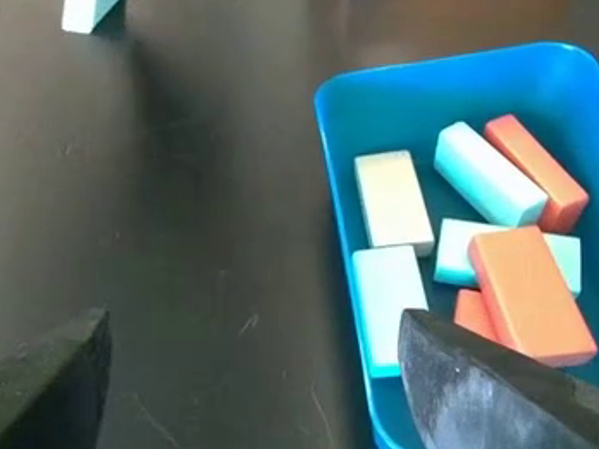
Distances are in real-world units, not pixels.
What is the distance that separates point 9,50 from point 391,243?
0.361m

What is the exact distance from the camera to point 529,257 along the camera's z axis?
0.250m

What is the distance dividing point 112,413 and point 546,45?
26.8 cm

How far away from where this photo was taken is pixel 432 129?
31.5 centimetres

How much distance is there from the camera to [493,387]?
0.082 metres

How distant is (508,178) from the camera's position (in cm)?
27.9

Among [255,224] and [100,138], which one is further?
[100,138]

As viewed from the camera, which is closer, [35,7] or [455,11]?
[455,11]

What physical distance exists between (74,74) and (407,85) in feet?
0.844

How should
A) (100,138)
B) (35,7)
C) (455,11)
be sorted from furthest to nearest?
(35,7), (455,11), (100,138)

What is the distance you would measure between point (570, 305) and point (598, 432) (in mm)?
184

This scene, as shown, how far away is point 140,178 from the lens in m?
0.344

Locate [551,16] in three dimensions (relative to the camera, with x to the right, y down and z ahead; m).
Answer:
(0.163, -0.137, 0.400)

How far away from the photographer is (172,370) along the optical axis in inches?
10.54

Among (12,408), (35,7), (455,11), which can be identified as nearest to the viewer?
(12,408)

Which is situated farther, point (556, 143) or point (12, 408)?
point (556, 143)

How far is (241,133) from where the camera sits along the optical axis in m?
0.360

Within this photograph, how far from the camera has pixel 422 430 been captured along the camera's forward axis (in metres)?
0.101

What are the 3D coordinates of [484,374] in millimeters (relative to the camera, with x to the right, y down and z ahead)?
(26, 21, 84)

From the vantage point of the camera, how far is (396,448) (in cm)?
18.2

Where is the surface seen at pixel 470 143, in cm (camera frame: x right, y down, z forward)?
(8.2, -4.0, 29.3)

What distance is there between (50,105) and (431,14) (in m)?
0.280

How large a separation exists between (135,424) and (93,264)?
0.099 meters
